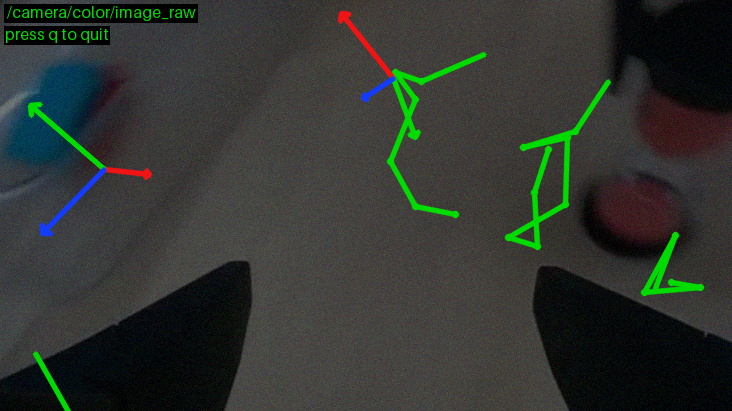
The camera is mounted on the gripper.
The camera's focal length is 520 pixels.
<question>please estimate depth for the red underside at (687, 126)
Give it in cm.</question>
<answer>The red underside at (687, 126) sits about 15.5 cm away.</answer>
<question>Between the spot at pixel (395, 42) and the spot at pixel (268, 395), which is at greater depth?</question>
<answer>I think the spot at pixel (395, 42).</answer>
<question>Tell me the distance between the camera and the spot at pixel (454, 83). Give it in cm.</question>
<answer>Around 30.9 cm.</answer>
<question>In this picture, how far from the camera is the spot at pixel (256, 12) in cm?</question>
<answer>It's 35.2 cm away.</answer>
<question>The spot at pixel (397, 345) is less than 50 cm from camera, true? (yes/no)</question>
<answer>yes</answer>
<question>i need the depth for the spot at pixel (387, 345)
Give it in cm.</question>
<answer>About 24.6 cm from the camera.</answer>
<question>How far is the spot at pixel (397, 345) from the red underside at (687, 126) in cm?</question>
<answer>roughly 15.0 cm</answer>
